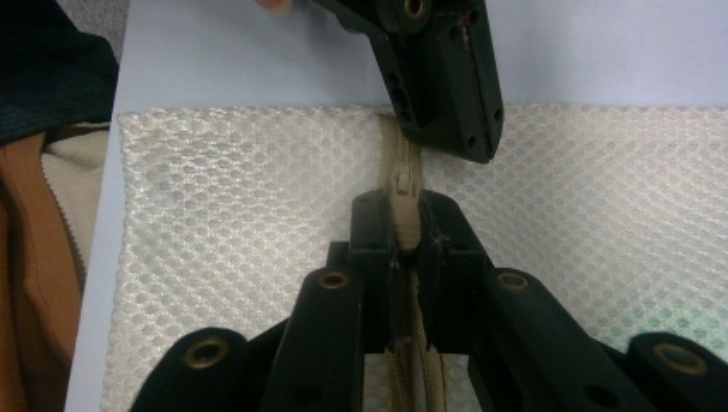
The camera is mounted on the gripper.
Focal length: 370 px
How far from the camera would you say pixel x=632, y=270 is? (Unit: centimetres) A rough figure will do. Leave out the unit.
11
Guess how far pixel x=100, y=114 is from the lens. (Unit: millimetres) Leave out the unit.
227
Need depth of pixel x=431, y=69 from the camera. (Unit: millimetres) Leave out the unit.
88
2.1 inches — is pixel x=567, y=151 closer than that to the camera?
No.
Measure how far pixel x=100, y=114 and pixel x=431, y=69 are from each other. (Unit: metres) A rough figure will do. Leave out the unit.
0.23
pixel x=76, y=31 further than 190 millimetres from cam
Yes.
